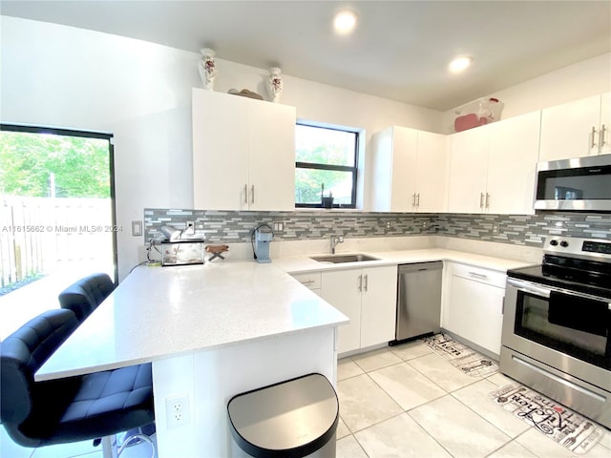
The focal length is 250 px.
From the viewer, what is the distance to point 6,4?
1.63 meters

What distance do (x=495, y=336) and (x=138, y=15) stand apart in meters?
3.79

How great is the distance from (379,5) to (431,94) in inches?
63.4

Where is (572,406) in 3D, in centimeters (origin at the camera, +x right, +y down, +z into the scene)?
(186, 124, 178)

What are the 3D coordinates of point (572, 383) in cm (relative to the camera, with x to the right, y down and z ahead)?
(187, 108, 178)

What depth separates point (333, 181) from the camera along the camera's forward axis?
2.92 meters

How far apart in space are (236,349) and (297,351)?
0.94ft

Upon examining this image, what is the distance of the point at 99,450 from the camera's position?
1.50 m

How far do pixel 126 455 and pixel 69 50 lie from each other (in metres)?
2.73

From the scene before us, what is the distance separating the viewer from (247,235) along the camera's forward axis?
2479mm

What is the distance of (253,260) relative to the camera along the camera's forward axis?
96.1 inches

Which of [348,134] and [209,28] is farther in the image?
[348,134]

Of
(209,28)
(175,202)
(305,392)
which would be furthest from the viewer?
(175,202)

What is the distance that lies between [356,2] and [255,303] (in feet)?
6.25

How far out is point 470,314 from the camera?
2525 millimetres

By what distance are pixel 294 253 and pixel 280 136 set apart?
3.82ft

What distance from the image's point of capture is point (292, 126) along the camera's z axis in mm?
2227

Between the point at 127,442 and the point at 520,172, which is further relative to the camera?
the point at 520,172

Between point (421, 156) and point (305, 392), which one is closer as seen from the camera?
point (305, 392)

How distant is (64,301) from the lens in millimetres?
1406

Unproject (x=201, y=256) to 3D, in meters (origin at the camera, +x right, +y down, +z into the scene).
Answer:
(-0.89, 0.23, 2.18)

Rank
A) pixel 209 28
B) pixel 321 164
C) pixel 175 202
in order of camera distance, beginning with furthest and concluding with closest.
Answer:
pixel 321 164, pixel 175 202, pixel 209 28

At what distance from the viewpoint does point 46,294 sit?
1.91 metres
